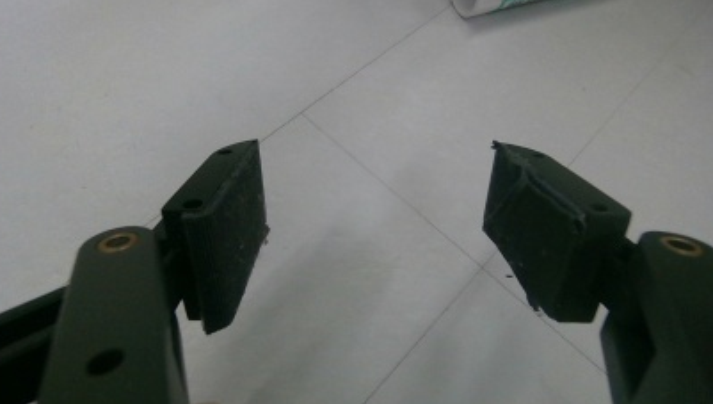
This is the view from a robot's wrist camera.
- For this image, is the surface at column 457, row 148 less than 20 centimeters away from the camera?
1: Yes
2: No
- 1
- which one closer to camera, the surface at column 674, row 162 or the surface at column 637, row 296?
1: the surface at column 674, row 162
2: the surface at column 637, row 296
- 2
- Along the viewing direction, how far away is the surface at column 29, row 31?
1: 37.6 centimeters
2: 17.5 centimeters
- 2
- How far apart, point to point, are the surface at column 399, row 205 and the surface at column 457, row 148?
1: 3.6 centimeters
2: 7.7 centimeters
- 1
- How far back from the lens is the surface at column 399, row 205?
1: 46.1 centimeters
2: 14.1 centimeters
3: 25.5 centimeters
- 2
